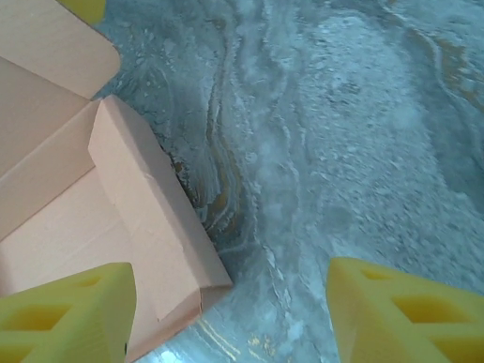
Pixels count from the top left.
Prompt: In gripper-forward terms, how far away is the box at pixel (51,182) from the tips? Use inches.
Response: Approx. 4.2 inches

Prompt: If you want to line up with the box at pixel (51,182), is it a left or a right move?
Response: Left

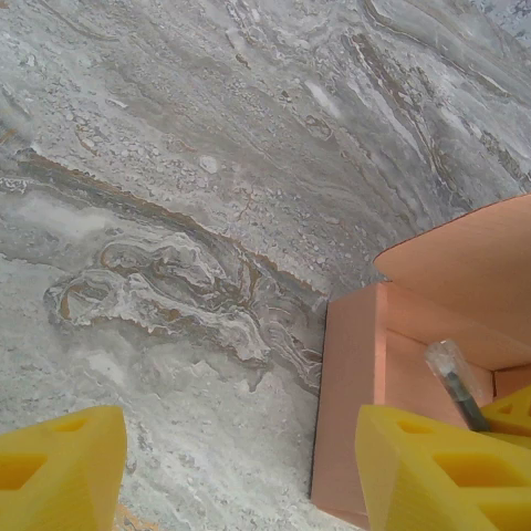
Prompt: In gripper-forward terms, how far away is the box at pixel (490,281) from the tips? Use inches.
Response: Approx. 3.8 inches

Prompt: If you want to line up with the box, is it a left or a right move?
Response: Right

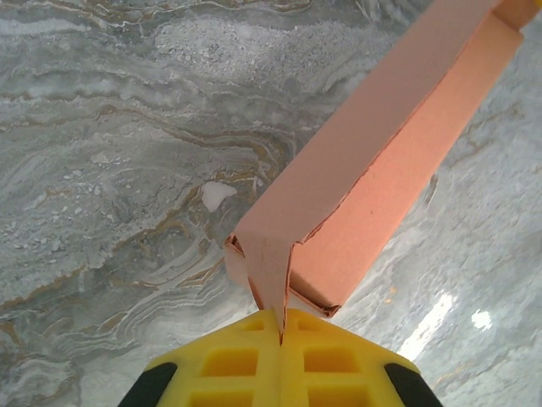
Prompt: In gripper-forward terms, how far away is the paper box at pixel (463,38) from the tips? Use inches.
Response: Approx. 2.5 inches

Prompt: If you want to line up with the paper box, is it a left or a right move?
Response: Right

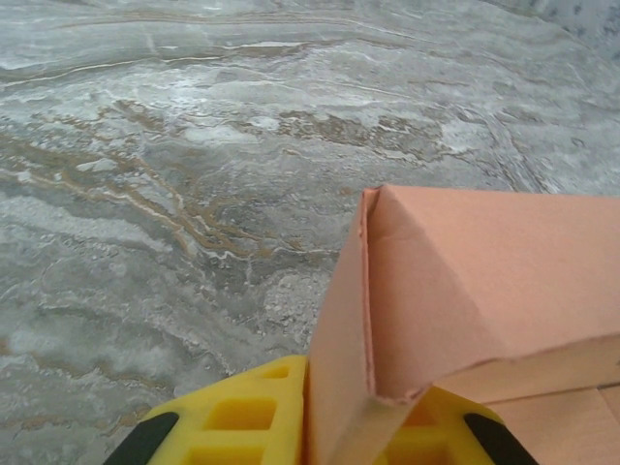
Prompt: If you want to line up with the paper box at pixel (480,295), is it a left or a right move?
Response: Right

